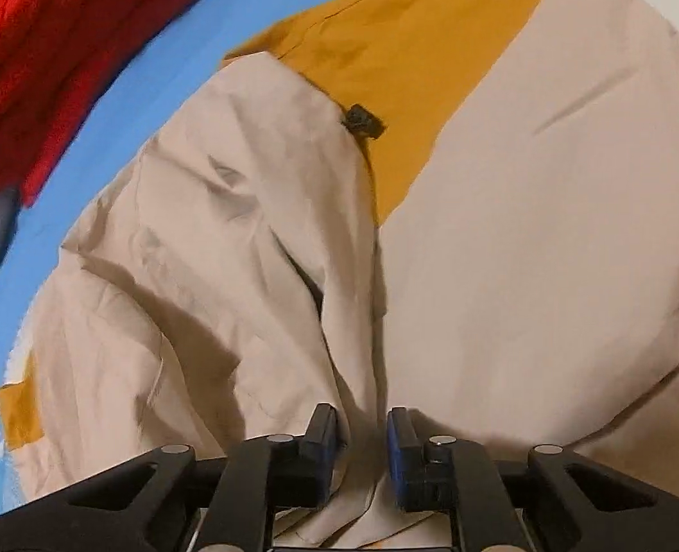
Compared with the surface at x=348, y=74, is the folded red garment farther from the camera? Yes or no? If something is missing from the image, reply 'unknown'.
Yes.

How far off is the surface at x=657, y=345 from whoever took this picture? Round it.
13 centimetres.

